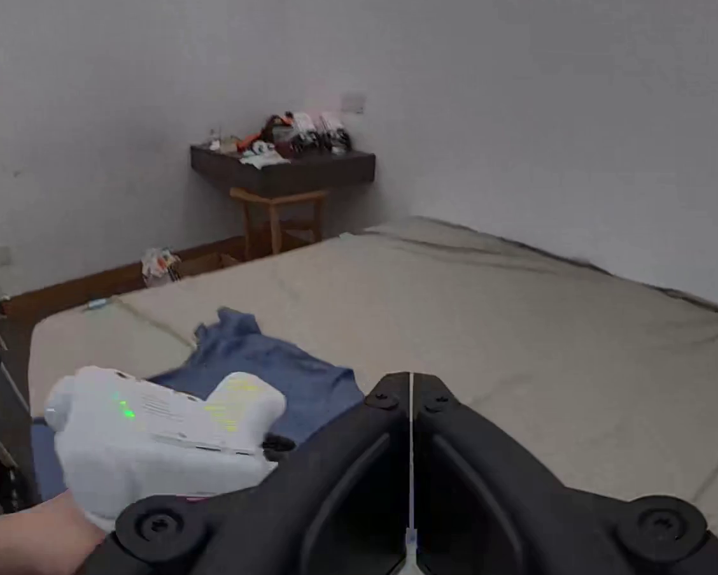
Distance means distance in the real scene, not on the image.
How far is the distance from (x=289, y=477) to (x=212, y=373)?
0.630 meters

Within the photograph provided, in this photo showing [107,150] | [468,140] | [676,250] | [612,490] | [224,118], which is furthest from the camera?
[224,118]

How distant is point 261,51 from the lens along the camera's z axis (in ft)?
6.111

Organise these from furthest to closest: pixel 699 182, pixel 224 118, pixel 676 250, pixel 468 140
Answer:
pixel 224 118 > pixel 468 140 > pixel 676 250 > pixel 699 182

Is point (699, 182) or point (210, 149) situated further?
point (210, 149)

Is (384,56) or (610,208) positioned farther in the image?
(384,56)

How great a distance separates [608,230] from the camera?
1.007 metres

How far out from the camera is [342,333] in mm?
771

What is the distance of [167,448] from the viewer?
161mm

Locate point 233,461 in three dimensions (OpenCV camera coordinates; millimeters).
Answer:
(-74, 102, 191)

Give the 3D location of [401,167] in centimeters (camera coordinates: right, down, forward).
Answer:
(18.5, -53.9, 155.8)

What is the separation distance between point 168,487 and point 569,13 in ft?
4.683

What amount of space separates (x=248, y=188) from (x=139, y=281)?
3.320ft

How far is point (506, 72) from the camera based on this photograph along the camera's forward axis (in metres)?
1.061

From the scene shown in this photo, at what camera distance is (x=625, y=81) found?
0.785 metres

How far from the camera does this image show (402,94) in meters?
1.420

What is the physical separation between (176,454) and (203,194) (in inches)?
84.61

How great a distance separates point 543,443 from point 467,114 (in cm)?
119.2

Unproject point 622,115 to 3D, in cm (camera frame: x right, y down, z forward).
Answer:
(82.2, -51.8, 83.5)

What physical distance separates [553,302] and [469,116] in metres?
0.798

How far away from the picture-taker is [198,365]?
647mm

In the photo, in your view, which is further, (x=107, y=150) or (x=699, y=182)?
(x=107, y=150)

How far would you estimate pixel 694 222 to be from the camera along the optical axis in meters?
0.778
